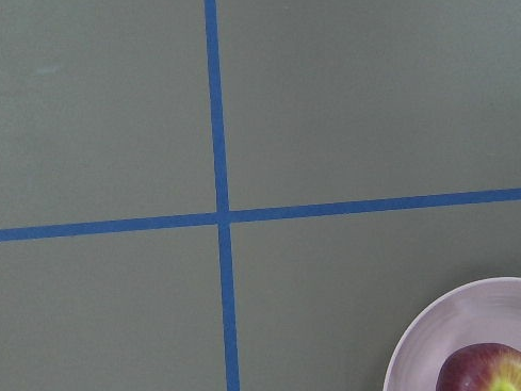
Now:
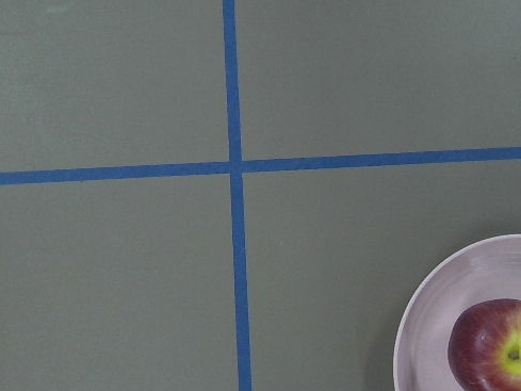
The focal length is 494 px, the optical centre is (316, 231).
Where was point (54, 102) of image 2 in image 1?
[45, 160]
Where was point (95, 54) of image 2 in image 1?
[84, 112]
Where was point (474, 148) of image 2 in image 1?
[455, 192]
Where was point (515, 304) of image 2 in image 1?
[498, 349]
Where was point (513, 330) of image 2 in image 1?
[496, 377]
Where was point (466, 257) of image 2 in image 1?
[451, 300]
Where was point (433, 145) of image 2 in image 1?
[415, 190]
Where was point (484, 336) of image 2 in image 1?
[468, 382]
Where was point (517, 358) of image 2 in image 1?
out of view
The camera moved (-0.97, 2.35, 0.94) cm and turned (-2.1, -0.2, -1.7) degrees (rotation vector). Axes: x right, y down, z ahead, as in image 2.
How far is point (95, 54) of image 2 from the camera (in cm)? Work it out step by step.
Match in image 1: (84, 112)
Lens distortion: small
With the camera's turn undone = (84, 112) rotated by (2.1, 0.2, 1.7) degrees = (88, 86)
Disparity in y = 86 - 54 = 32 px
Pixels from centre = 86 - 231 = -145 px
Depth = (focal length × move down - pixels from centre × move ahead) / disparity = (494 × 2.35 - (-145) × 0.94) / 32 = (1160.9 - (-136.3)) / 32 = 1297.2 / 32 = 40.5 cm
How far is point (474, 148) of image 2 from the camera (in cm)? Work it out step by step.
Match in image 1: (455, 192)
Lens distortion: small
With the camera's turn undone = (455, 192) rotated by (2.1, 0.2, 1.7) degrees = (459, 178)
Disparity in y = 178 - 148 = 30 px
Pixels from centre = 178 - 231 = -53 px
Depth = (focal length × move down - pixels from centre × move ahead) / disparity = (494 × 2.35 - (-53) × 0.94) / 30 = (1160.9 - (-49.82)) / 30 = 1210.72 / 30 = 40.4 cm
